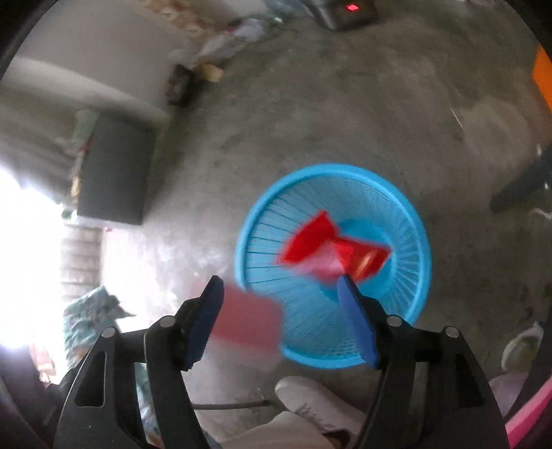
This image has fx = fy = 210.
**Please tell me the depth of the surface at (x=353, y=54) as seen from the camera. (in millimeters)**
approximately 468 mm

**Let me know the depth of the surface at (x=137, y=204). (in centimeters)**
approximately 95.2 cm

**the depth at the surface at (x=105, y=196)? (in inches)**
approximately 30.9 in

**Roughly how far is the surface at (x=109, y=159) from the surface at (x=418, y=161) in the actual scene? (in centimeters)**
approximately 128.5 cm

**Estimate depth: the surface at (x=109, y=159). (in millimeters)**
approximately 791 mm

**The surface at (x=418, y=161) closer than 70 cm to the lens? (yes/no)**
yes

